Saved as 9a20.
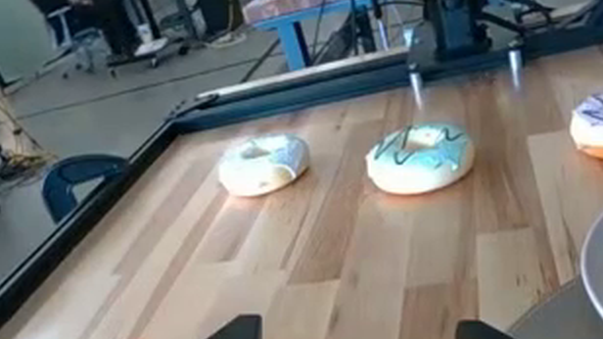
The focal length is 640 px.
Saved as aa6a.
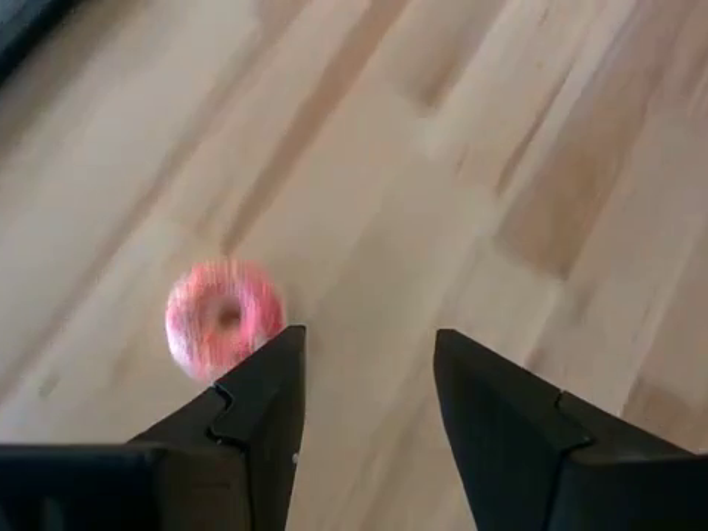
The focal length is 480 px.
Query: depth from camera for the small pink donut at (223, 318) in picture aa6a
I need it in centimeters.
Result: 20.6 centimeters
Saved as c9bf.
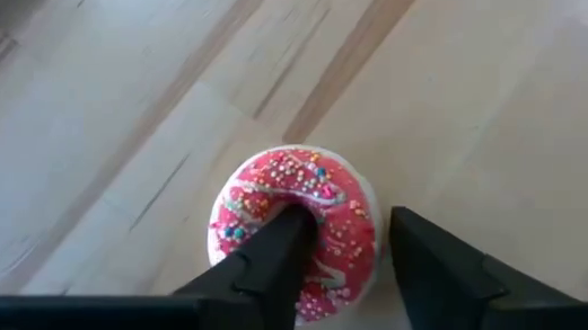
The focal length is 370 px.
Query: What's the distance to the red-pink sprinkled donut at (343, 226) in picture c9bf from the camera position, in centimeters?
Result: 9.8 centimeters
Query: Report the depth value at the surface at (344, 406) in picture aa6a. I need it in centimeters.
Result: 21.4 centimeters
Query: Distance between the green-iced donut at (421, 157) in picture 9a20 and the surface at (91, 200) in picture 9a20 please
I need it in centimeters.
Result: 36.2 centimeters
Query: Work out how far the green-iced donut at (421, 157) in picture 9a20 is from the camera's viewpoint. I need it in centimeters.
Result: 48.9 centimeters
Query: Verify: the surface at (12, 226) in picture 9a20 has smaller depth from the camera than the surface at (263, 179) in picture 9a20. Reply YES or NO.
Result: NO
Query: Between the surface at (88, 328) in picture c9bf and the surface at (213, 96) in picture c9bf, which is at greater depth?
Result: The surface at (213, 96) in picture c9bf
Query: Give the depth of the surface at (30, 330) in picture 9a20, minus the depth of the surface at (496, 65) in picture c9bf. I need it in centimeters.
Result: 35.1 centimeters
